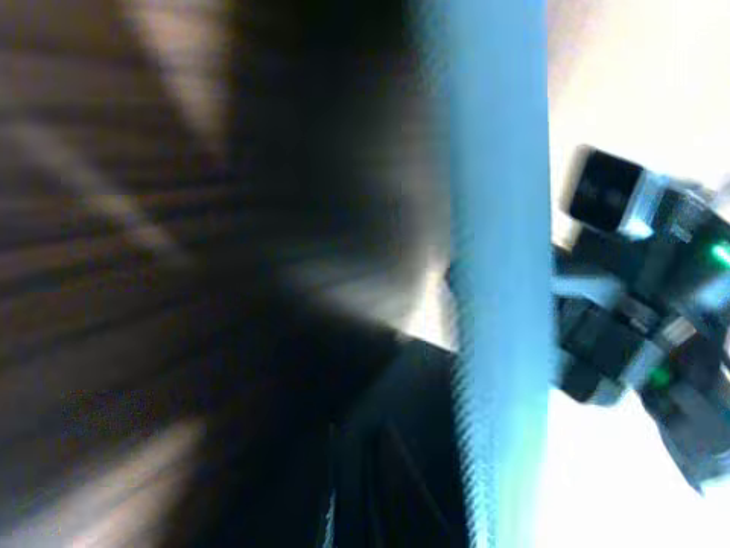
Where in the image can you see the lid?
(484, 229)

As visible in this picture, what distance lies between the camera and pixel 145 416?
0.082 meters

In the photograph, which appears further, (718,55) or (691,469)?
(718,55)

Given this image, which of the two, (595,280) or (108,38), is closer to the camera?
(108,38)

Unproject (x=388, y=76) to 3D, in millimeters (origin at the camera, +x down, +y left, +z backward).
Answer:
(-51, -6, -127)

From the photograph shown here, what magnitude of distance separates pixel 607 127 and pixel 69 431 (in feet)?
2.789

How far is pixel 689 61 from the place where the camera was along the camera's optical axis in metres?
0.708

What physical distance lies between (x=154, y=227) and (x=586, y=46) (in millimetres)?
840

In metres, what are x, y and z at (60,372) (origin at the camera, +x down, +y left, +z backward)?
(0.012, 0.039, -0.062)

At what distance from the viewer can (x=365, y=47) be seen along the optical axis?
0.109 metres

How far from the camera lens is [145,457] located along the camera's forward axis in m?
0.086

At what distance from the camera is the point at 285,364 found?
0.132 meters

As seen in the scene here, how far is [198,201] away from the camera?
0.075m

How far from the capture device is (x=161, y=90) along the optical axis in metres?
0.060

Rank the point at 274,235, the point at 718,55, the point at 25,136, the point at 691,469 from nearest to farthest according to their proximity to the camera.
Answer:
the point at 25,136
the point at 274,235
the point at 691,469
the point at 718,55

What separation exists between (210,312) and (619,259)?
26.2 cm

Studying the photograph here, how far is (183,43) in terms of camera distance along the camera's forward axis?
2.40 inches

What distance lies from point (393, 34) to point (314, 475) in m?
0.102
